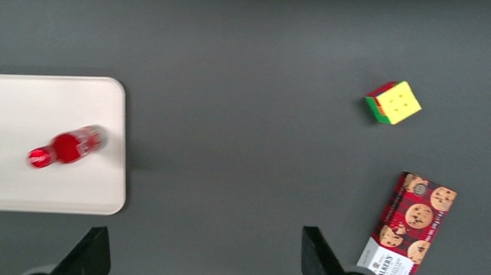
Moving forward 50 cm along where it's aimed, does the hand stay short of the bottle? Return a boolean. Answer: false
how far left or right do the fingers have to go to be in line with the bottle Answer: Roughly 22.3 cm left for the bottle.
